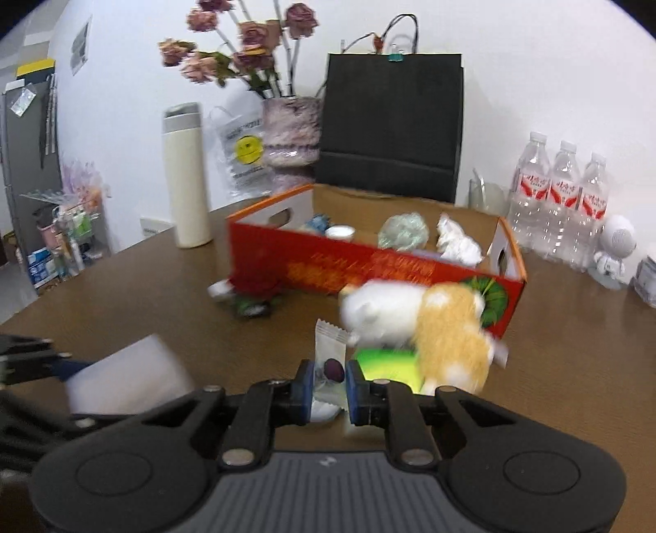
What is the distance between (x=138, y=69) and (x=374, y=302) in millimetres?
1297

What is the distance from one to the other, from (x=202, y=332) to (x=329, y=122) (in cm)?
42.9

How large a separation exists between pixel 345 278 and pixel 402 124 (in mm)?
310

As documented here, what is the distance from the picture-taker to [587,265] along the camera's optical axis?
0.430 m

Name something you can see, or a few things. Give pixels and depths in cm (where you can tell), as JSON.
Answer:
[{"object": "clear snack packet", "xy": [330, 352]}, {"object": "open red cardboard box", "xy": [369, 267], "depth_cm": 29.4}]

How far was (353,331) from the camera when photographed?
260 millimetres

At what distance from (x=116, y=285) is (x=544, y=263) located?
700 mm

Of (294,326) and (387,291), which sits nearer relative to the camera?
(387,291)

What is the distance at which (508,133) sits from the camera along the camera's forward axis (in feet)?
1.431

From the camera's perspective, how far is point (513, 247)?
0.984ft

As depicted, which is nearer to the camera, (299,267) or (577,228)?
(299,267)

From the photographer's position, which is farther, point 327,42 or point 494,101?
point 327,42

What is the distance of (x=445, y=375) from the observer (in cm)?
19.1

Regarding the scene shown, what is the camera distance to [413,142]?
0.441 m

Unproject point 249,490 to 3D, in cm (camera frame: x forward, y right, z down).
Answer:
(4.5, -1.4, 3.5)

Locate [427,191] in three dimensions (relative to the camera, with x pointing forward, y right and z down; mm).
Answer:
(464, 161, -170)

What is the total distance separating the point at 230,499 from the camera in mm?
42

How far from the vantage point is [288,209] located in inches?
18.18
